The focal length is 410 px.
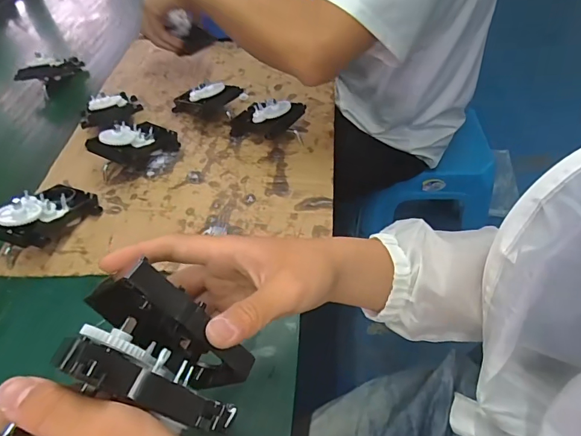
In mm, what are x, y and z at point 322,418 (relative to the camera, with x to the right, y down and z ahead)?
(40, 238, 515)

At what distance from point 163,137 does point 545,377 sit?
0.55 meters

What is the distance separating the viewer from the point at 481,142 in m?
0.90

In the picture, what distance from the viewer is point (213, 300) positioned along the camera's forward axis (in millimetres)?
329

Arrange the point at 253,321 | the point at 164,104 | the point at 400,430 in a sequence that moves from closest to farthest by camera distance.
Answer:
the point at 253,321 < the point at 400,430 < the point at 164,104

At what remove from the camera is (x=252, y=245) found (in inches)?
11.87

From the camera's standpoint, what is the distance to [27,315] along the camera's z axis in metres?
0.47

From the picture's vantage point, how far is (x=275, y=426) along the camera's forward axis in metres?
0.37

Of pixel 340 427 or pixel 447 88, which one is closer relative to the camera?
pixel 340 427

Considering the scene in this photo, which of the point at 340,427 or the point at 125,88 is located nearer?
the point at 340,427

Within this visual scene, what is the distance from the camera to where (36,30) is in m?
1.23

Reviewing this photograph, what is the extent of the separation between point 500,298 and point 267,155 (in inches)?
14.01

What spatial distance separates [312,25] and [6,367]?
46.3cm

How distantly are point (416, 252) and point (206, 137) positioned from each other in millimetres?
383

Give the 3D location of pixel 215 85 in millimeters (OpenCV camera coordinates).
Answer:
(-110, -197, 610)

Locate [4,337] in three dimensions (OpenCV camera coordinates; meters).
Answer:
(-0.285, 0.117, 0.454)

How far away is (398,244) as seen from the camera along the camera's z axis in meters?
0.36

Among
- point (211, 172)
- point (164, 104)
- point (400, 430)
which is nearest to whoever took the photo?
point (400, 430)

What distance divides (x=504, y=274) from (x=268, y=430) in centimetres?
24.1

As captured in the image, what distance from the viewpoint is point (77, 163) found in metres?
0.60

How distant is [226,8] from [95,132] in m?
0.26

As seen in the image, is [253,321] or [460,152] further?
[460,152]

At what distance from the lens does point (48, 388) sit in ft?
0.75
